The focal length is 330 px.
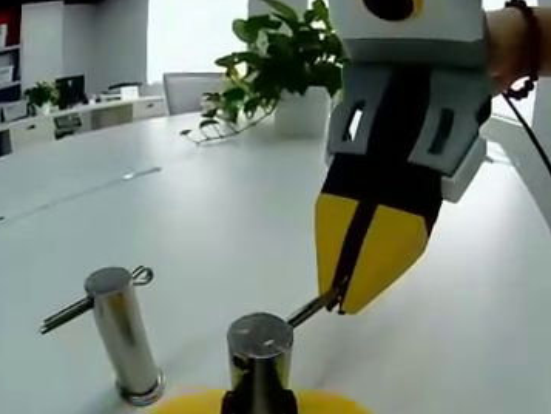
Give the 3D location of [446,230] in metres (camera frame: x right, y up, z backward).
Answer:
(0.190, -0.021, -0.327)

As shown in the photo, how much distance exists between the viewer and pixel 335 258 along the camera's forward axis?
0.434 ft

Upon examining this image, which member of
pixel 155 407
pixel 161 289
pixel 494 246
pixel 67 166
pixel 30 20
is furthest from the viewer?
pixel 30 20

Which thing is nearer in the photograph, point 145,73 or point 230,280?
point 230,280

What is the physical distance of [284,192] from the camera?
40.1 centimetres

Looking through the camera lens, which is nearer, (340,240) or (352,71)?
(340,240)

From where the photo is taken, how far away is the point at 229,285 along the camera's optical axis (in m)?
0.22

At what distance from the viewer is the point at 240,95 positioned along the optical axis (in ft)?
2.29

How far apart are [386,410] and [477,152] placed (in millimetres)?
124

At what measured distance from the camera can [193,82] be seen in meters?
1.66

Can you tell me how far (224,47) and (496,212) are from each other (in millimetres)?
3332

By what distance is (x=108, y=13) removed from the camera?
4.23 m

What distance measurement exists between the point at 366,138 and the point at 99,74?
5.92 m

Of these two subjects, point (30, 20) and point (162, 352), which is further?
point (30, 20)

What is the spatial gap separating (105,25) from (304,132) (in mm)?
5410

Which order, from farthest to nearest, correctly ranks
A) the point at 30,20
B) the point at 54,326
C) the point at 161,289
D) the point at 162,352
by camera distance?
the point at 30,20
the point at 161,289
the point at 162,352
the point at 54,326

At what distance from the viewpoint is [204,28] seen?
127.60 inches

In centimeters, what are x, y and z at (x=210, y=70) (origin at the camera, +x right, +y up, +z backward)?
(-68.4, 152.9, -335.8)

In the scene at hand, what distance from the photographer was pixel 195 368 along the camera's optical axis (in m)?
0.15

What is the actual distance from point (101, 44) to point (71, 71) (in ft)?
2.28

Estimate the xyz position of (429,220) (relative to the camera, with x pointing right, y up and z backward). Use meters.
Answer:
(0.061, -0.004, -0.119)

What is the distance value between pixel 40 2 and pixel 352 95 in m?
6.01

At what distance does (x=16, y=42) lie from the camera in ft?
11.07
